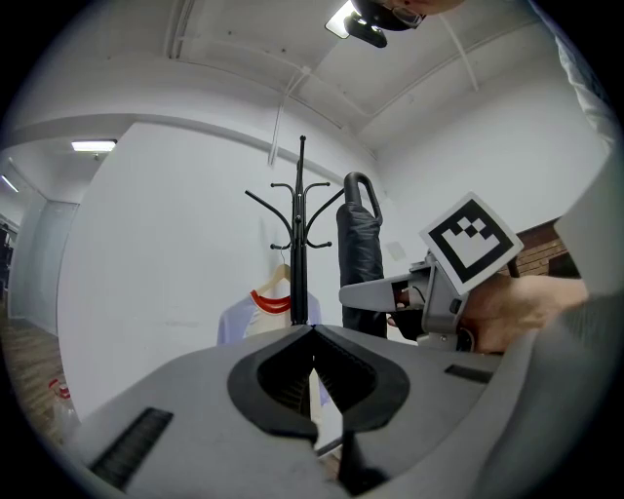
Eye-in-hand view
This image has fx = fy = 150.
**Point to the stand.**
301,243

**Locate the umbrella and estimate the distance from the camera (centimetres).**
361,249, 19.6 cm

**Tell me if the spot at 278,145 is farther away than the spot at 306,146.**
no

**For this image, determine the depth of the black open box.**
not in view

